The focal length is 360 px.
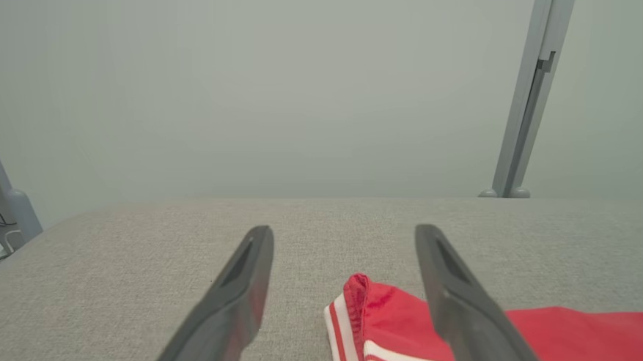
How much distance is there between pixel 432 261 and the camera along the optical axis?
88 mm

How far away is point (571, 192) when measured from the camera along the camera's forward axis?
0.708 meters

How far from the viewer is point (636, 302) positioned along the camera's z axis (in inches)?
9.16

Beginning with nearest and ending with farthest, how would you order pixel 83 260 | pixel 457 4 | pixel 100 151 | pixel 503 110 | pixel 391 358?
pixel 391 358 < pixel 83 260 < pixel 457 4 < pixel 503 110 < pixel 100 151

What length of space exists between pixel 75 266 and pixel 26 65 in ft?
1.703

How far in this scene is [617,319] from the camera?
20.9 cm

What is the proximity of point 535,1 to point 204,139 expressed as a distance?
2.029 ft

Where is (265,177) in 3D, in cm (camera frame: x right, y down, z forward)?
(-10.8, -0.4, 72.0)

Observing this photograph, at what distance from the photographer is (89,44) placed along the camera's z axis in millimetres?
633

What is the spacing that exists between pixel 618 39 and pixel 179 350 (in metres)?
0.807

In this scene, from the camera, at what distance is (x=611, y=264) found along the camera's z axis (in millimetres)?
275

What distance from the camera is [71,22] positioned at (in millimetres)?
620

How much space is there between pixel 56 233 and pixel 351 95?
1.543 feet

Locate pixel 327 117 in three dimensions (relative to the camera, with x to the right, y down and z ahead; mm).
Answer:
(12, -114, 667)

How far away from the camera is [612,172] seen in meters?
0.686

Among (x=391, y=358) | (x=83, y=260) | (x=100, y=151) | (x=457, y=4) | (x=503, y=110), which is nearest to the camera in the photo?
(x=391, y=358)

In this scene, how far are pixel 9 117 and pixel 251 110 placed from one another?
444 millimetres

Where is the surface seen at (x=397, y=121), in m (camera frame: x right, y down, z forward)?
(0.140, -0.109, 0.664)

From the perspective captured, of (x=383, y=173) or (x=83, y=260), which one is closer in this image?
(x=83, y=260)

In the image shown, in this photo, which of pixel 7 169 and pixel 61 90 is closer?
pixel 61 90

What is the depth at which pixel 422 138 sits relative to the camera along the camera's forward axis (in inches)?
26.53

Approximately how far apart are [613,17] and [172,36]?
742mm

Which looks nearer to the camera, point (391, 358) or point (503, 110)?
point (391, 358)
